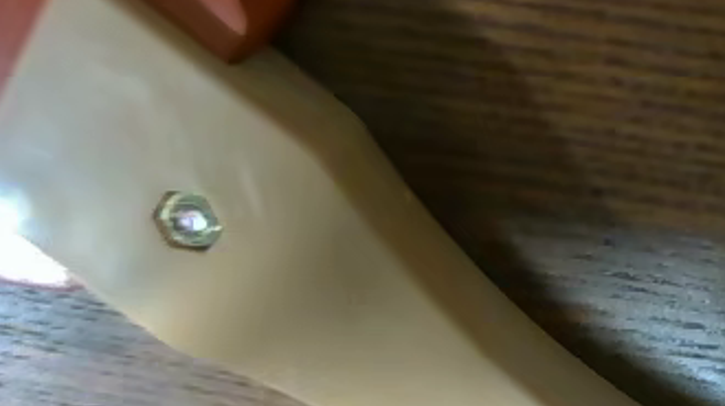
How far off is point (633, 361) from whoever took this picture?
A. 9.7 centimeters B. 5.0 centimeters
A. 9.7 centimeters
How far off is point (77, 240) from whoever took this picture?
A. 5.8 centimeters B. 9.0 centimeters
B. 9.0 centimeters
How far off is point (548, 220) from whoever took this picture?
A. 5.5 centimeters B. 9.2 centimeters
B. 9.2 centimeters
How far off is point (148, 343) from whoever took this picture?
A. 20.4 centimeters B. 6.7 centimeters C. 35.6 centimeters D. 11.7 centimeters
D. 11.7 centimeters
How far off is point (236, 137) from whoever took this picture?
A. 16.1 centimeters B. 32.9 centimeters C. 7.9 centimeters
C. 7.9 centimeters
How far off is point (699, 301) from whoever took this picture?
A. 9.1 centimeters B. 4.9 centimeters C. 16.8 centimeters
A. 9.1 centimeters
